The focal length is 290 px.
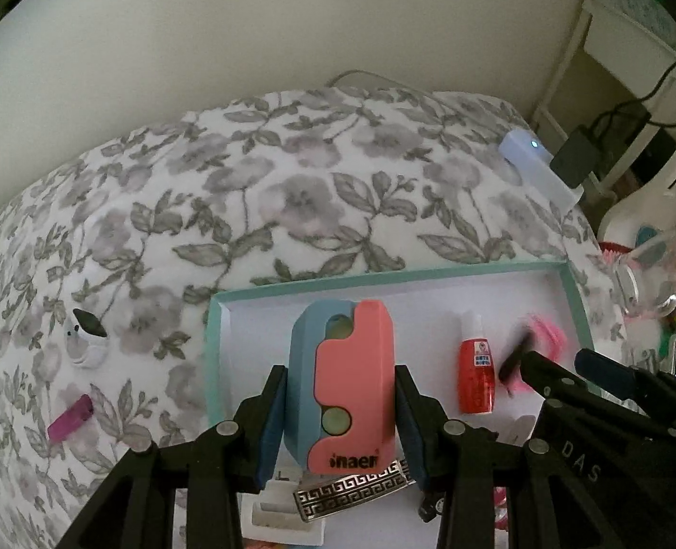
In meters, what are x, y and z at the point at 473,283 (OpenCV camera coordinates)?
(0.106, 0.005, 0.213)

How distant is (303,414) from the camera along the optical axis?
0.307ft

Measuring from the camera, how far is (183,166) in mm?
272

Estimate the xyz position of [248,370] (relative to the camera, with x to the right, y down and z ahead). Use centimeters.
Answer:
(-6.1, 6.5, 18.7)

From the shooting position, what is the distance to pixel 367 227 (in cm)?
23.9

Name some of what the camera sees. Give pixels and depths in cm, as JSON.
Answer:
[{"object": "floral bedcover", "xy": [290, 184], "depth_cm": 25.6}, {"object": "patterned metal clip", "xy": [351, 489], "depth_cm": 13.0}, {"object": "teal-rimmed tray", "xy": [385, 276], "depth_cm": 19.3}]

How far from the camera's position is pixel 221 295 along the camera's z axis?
18.2 cm

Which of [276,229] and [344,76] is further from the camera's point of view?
[344,76]

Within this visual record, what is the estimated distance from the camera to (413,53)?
12.75 inches

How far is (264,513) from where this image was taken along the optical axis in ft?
0.413

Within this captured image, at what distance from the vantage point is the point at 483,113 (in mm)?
331

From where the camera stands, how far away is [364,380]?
0.323 feet

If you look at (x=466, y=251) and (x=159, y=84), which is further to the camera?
(x=159, y=84)

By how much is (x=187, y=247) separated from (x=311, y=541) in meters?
0.240

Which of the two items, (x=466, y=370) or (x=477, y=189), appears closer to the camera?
(x=466, y=370)

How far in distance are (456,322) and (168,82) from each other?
45.9 cm

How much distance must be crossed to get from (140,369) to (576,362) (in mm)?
321

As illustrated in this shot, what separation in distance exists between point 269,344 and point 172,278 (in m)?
0.104
